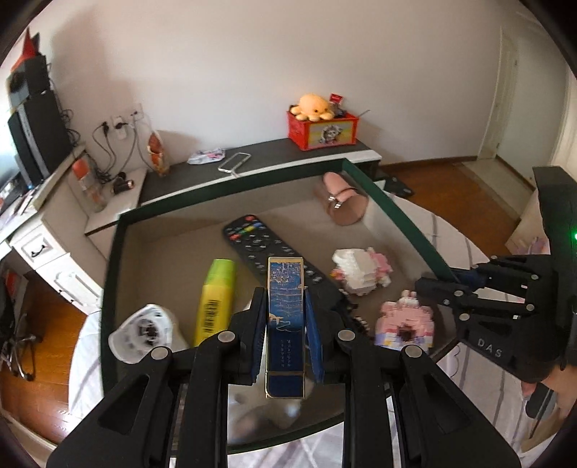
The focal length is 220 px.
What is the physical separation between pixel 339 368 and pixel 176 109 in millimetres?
1145

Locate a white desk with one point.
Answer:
(43, 230)

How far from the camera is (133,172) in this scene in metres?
0.92

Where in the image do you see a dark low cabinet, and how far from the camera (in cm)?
(252,158), 100.1 cm

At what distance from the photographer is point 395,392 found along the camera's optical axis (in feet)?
0.18

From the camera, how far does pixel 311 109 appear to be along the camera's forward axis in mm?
910

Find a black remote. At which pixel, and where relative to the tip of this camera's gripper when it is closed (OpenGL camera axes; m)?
[267,248], offset (-0.014, 0.023, -0.077)

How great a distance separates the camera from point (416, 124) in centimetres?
137.9

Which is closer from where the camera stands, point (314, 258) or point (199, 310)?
point (199, 310)

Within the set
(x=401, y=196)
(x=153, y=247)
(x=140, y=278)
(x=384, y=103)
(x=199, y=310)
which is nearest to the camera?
(x=199, y=310)

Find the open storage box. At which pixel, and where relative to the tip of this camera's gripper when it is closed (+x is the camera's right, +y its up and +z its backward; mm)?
[112,259], offset (-161, 13, -34)

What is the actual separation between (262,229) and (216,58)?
1.00 metres

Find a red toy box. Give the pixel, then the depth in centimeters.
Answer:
[321, 126], 96.6 centimeters

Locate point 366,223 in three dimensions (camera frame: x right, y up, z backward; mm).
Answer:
(98, 15, -249)

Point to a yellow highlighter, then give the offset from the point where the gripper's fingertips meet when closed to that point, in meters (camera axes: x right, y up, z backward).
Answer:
[216, 295], offset (-0.055, -0.015, -0.047)

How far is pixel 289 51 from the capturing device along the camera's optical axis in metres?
0.82

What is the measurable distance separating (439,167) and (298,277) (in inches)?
95.50

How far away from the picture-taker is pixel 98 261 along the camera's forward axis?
0.76 metres

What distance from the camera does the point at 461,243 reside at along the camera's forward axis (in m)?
0.23

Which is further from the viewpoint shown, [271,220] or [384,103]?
[384,103]

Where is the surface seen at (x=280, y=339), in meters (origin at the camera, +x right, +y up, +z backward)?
(-0.001, -0.050, -0.101)

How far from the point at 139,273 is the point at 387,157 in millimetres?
1783

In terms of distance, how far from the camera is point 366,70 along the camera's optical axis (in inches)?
38.72
